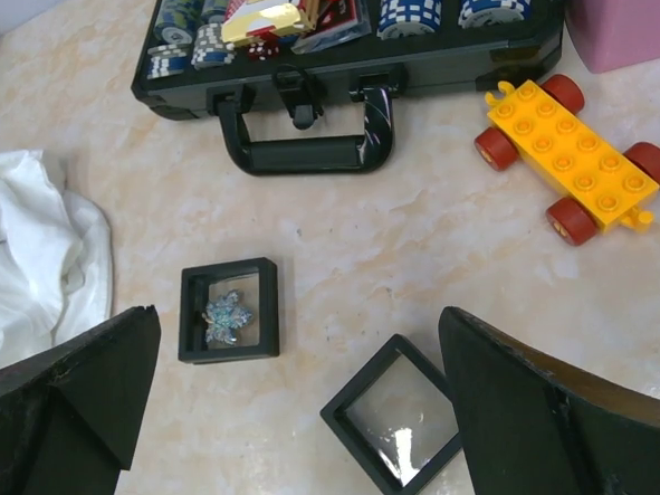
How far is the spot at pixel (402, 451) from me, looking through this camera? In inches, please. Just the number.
11.3
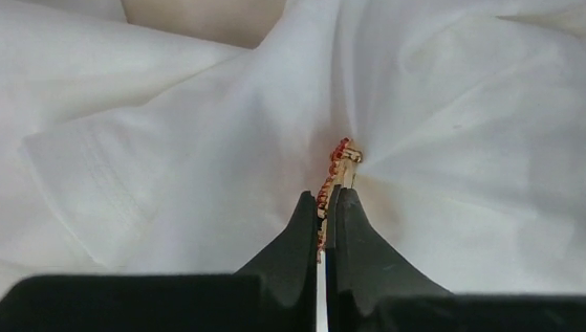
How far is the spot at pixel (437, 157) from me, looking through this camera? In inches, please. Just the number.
6.4
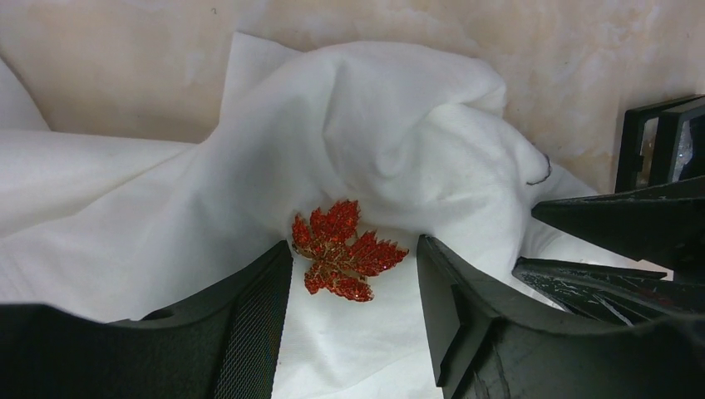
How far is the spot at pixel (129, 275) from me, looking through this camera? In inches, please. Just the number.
4.6
